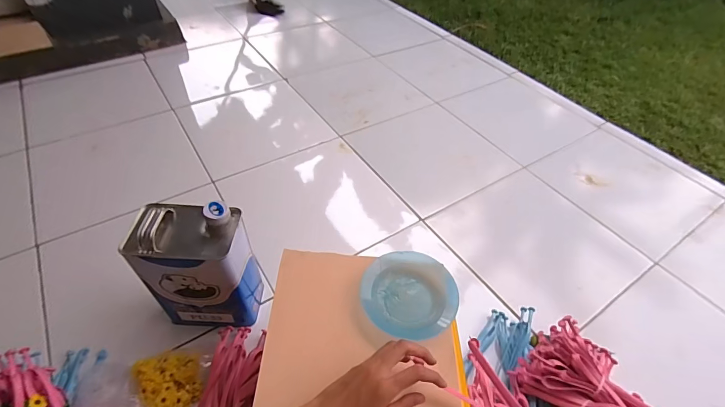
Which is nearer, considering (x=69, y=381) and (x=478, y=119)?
(x=69, y=381)

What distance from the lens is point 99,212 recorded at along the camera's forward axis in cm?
107.0

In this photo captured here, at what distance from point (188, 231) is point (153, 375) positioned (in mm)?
250

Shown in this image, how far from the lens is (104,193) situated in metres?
1.08

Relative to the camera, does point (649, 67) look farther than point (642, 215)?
Yes

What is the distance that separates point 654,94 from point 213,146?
83.42 inches

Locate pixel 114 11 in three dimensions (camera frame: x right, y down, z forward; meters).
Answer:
(-0.858, -0.665, 1.272)

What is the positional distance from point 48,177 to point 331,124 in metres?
0.77

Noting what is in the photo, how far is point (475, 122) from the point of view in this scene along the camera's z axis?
1.52 m

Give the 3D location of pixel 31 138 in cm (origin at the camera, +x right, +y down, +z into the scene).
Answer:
(-94.2, -18.7, 104.7)

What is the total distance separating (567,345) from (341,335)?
0.39 metres

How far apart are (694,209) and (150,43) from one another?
6.091ft

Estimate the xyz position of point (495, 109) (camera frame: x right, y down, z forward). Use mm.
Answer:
(531, -377, 1470)

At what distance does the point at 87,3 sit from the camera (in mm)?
1217

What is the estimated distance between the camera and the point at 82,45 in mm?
1257

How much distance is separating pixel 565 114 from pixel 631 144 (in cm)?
23.2

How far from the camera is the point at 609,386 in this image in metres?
0.59

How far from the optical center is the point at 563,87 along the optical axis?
5.886 feet

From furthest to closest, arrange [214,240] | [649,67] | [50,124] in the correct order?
[649,67]
[50,124]
[214,240]

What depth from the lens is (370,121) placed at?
3.888ft

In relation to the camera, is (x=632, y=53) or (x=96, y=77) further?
(x=632, y=53)

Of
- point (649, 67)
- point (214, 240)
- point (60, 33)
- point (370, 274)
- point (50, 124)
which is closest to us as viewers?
point (370, 274)

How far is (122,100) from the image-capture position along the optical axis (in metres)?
1.28
